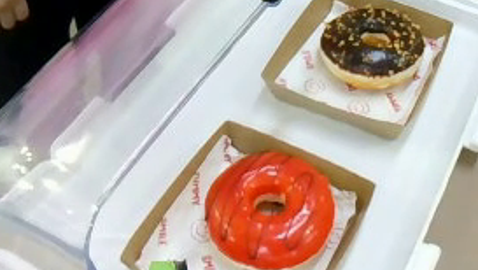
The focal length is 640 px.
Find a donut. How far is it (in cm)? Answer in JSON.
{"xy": [268, 206], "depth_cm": 45.4}
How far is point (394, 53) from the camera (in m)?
0.57
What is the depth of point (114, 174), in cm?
29.1
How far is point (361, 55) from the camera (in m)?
0.56
